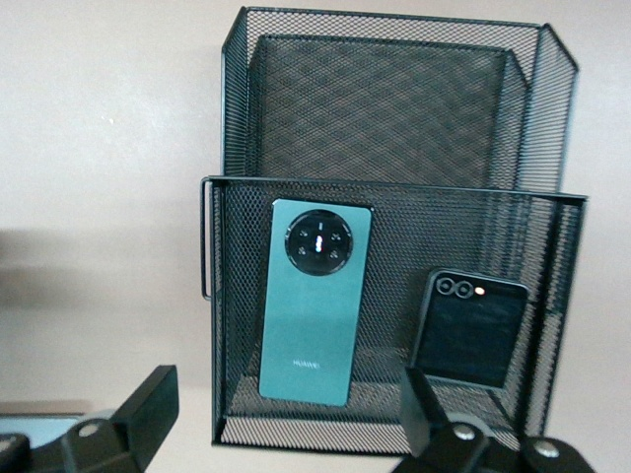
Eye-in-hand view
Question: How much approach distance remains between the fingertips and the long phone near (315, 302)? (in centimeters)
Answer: 10.8 centimeters

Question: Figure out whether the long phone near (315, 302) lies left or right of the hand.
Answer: Right

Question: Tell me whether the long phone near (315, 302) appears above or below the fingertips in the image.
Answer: Above

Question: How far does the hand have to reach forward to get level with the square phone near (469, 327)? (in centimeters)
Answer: 10.8 centimeters

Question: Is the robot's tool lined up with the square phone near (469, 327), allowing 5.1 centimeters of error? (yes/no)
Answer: No

